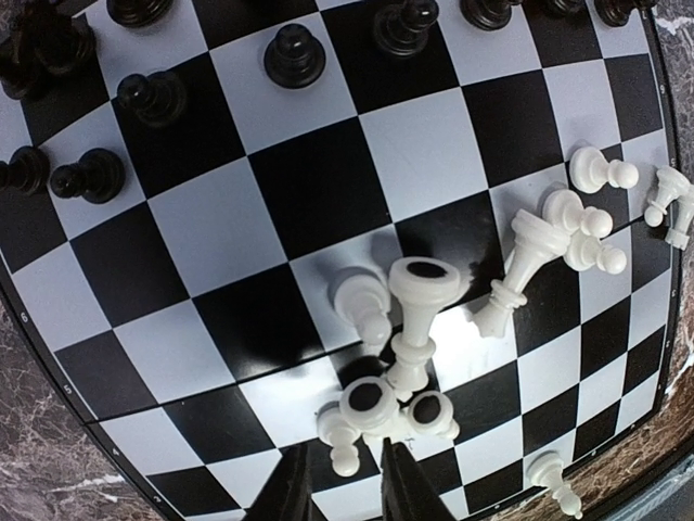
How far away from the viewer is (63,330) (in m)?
0.103

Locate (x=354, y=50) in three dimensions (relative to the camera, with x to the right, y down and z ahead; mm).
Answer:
(5, -57, 89)

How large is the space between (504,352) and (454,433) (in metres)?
0.035

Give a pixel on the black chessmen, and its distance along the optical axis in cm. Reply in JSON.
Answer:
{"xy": [293, 56], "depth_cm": 7.0}

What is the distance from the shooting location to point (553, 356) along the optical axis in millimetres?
127

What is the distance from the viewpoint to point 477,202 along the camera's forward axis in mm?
105

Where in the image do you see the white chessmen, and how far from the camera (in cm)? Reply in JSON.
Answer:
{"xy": [418, 316], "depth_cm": 9.8}

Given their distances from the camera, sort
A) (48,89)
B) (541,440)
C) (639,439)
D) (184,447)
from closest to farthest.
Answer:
(48,89), (184,447), (541,440), (639,439)

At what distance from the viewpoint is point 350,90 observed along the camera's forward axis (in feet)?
0.302

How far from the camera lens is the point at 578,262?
10.8cm

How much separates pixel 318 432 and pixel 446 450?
0.190 ft

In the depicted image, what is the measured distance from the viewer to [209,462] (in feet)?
0.408

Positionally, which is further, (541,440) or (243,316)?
(541,440)

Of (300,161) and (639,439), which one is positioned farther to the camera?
(639,439)

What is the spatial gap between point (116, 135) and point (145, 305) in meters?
0.051

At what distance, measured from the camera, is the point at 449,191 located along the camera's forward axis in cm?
10.3

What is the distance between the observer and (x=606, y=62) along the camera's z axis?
3.75 inches

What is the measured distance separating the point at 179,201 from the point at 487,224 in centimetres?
9.0

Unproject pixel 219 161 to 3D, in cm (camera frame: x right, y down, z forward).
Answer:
(-3.1, -2.7, 9.4)
